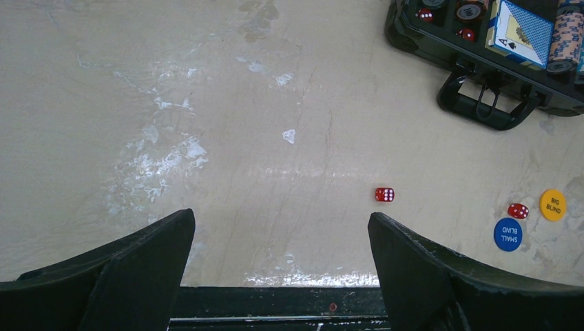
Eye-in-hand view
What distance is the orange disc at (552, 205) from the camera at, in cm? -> 45.5 centimeters
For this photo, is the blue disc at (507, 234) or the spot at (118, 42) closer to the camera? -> The spot at (118, 42)
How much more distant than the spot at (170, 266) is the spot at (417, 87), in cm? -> 29.2 centimeters
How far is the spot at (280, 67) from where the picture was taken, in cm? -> 36.4 centimeters
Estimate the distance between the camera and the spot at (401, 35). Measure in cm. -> 37.3 centimeters
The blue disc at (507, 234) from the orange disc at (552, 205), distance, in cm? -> 9.9 centimeters
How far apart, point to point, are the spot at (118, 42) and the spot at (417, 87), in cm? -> 37.3 centimeters
